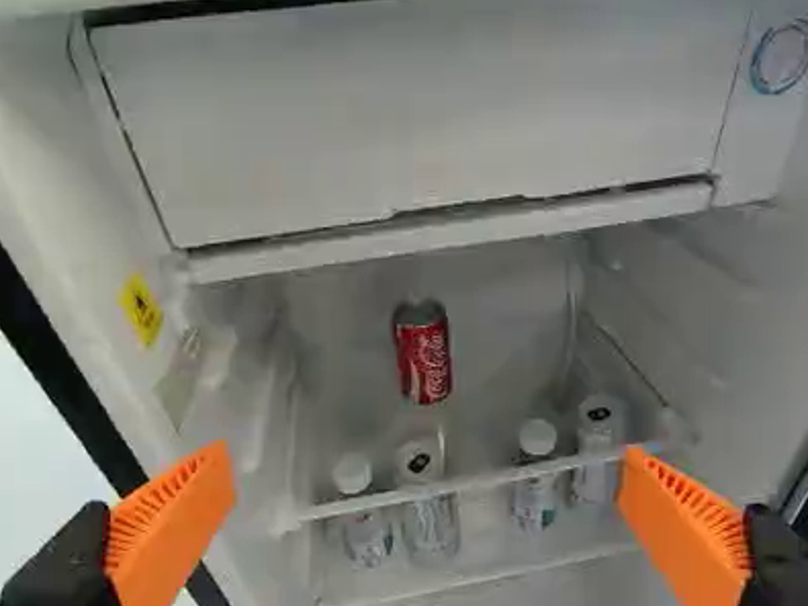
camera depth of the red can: 518 mm
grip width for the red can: 55 mm
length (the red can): 113 mm
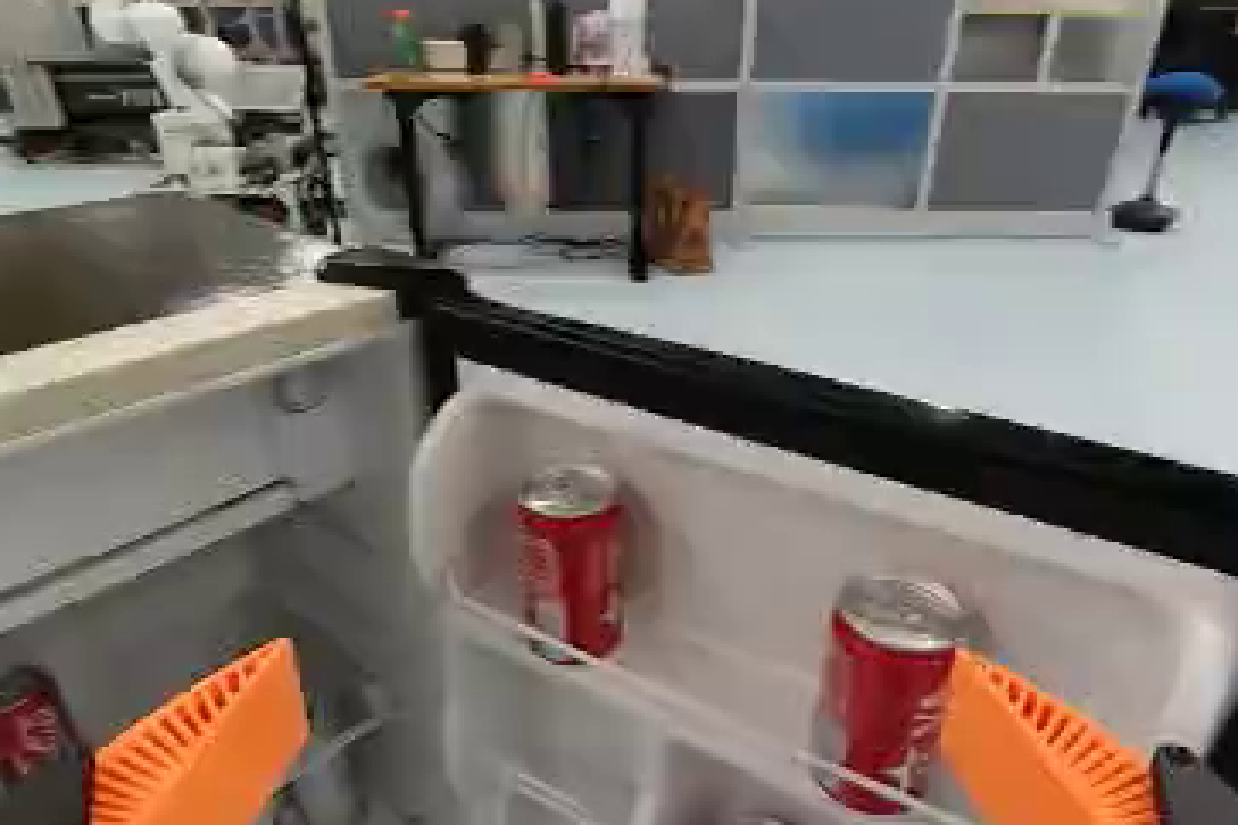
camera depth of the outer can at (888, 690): 352 mm
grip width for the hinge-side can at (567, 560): 52 mm
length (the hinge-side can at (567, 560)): 95 mm
